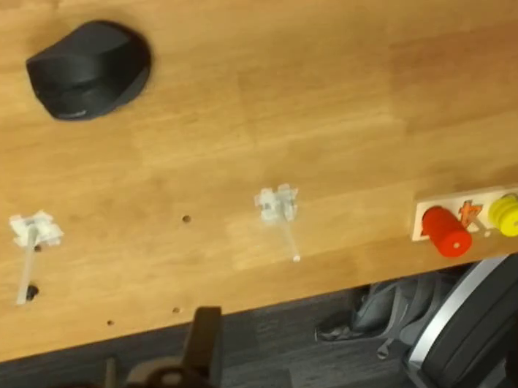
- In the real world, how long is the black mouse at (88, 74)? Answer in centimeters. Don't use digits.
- Ten centimetres
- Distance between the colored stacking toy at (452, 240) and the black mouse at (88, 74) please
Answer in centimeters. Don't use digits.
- Thirty-nine centimetres
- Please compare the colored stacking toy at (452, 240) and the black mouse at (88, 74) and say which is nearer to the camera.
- The black mouse
